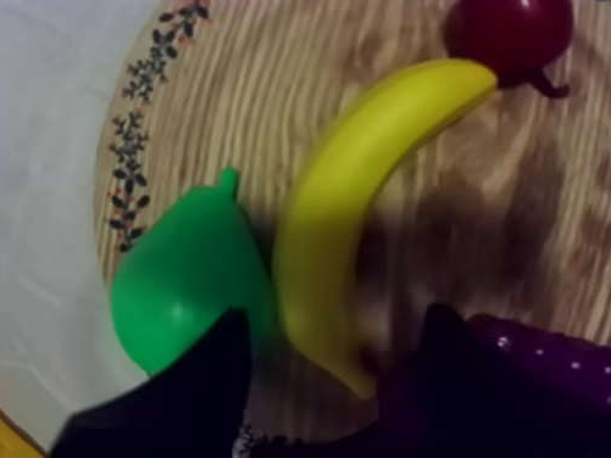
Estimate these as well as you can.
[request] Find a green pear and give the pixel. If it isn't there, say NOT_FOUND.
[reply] (182, 286)
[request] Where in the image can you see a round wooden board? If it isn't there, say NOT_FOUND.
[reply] (603, 207)
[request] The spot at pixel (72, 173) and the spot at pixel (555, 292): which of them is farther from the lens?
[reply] The spot at pixel (72, 173)
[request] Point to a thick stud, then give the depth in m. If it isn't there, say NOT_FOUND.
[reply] NOT_FOUND
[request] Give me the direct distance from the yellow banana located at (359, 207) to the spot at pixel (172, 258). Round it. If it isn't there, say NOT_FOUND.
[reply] 0.08 m
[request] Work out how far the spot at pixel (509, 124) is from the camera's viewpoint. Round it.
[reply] 0.20 m
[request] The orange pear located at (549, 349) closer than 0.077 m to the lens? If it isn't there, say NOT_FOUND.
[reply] NOT_FOUND
